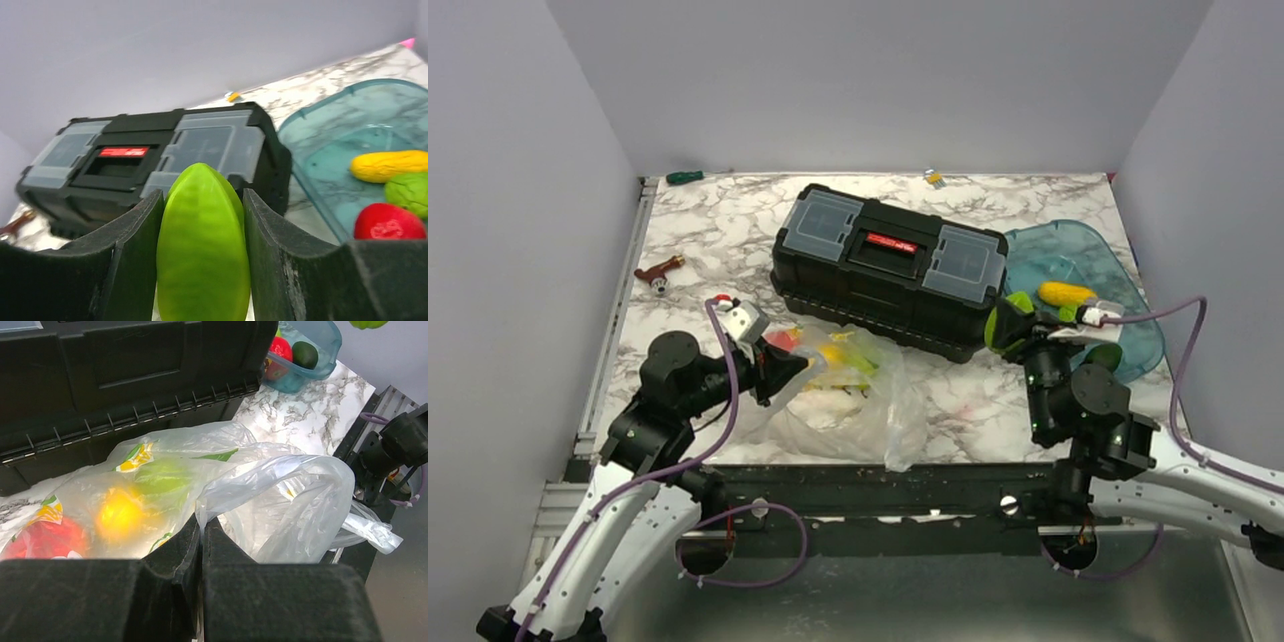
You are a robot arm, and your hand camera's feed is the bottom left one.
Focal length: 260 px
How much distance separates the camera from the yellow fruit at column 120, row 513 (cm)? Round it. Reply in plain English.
The depth at the yellow fruit at column 120, row 513 is 30 centimeters.
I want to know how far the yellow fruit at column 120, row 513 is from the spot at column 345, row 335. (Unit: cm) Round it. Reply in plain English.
The 3D distance between the yellow fruit at column 120, row 513 and the spot at column 345, row 335 comes to 72 centimeters.
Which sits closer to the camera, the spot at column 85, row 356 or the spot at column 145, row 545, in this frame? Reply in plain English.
Comparing the spot at column 85, row 356 with the spot at column 145, row 545, the nearer to the camera is the spot at column 85, row 356.
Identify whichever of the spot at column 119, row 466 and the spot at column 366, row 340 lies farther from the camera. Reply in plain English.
Of the spot at column 119, row 466 and the spot at column 366, row 340, the more remote from the camera is the spot at column 366, row 340.
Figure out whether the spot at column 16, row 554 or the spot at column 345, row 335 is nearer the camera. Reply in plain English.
Of the spot at column 345, row 335 and the spot at column 16, row 554, the camera is closer to the spot at column 16, row 554.
